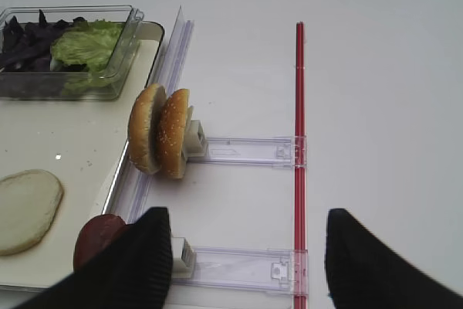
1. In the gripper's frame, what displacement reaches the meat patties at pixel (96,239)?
left 12.1 cm, then down 12.4 cm, then forward 14.7 cm
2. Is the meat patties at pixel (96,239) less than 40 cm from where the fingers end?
yes
